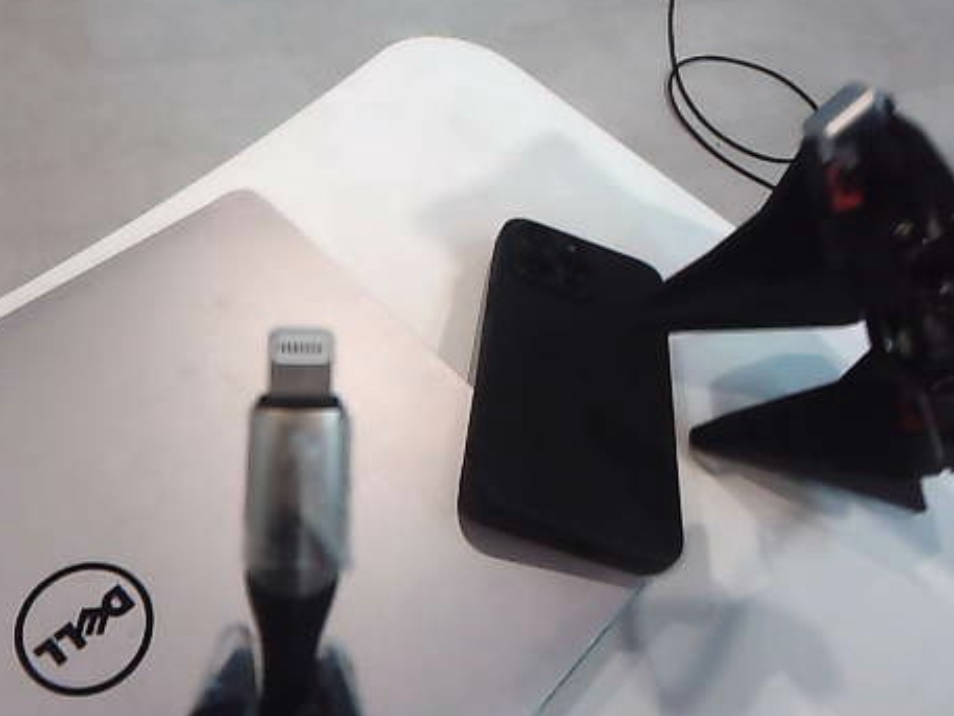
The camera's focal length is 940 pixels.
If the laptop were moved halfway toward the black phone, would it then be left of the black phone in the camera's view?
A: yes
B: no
A: yes
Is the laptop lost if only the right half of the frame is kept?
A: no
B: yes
B: yes
